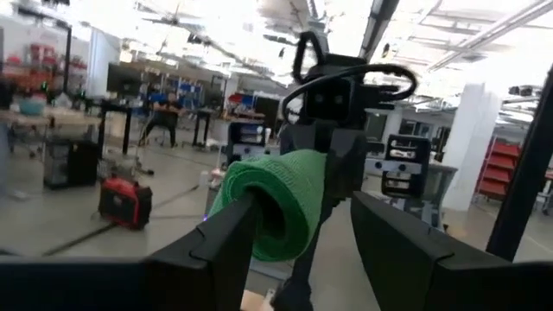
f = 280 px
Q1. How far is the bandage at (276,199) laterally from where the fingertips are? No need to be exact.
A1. left: 1 cm

